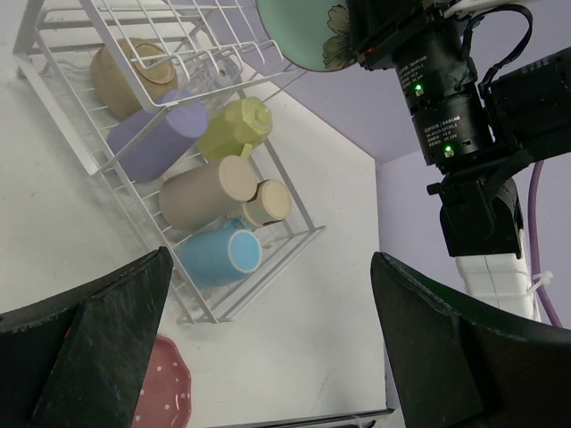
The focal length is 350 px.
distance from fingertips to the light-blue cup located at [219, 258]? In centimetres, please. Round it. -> 30 centimetres in a straight line.
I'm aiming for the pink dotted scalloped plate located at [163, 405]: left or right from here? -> Confirmed: left.
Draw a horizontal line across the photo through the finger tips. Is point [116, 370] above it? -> No.
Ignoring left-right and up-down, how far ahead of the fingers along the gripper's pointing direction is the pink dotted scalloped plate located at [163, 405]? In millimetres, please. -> 17 millimetres ahead.
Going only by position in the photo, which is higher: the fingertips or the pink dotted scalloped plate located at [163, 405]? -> The fingertips are higher in the photo.
